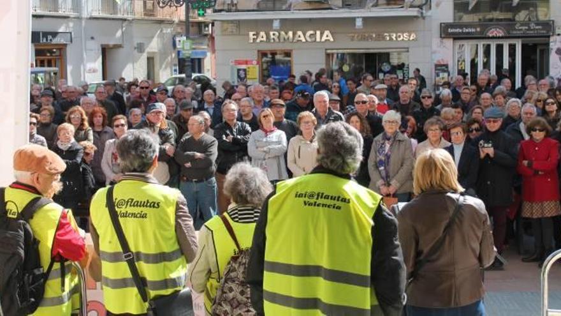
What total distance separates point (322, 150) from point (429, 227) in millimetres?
1215

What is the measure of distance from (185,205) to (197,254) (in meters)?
0.31

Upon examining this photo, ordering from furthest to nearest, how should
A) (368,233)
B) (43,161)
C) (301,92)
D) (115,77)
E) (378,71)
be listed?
(115,77), (378,71), (301,92), (43,161), (368,233)

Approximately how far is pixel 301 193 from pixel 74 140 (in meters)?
7.18

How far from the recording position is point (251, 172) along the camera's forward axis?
5531 millimetres

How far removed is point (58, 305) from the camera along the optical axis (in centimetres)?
533

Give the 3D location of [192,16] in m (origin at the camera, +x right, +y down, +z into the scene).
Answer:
(-4.40, -7.06, 44.75)

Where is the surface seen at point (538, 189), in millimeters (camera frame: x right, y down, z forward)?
(2994, 363, 10422)

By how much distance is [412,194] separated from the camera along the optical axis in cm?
1028

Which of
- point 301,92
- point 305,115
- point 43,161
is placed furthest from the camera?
point 301,92

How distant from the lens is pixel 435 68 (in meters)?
25.3

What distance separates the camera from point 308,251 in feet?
14.4

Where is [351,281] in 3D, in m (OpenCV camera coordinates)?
(0.34, 0.60, 4.35)

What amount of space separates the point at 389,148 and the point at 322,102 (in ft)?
4.86

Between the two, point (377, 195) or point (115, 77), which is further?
point (115, 77)

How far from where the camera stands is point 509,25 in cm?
2462

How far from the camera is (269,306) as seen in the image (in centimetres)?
450

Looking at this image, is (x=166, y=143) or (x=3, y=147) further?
(x=166, y=143)

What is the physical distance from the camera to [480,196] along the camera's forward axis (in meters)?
10.5

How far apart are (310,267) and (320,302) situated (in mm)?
176

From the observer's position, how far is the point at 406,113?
1398 centimetres

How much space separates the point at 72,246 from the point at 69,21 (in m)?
32.9

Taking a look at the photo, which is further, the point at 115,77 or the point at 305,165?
the point at 115,77
